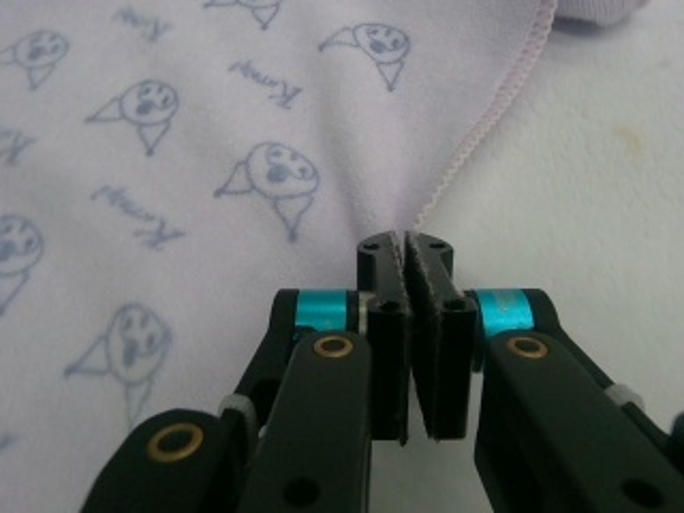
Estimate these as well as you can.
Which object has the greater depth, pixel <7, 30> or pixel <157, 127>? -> pixel <7, 30>
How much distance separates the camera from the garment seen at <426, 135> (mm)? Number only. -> 136
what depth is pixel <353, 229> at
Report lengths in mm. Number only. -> 121
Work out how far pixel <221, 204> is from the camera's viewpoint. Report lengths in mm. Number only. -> 131
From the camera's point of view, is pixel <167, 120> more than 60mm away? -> Yep.
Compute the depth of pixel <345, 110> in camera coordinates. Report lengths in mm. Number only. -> 143
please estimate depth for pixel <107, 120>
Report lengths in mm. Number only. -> 149
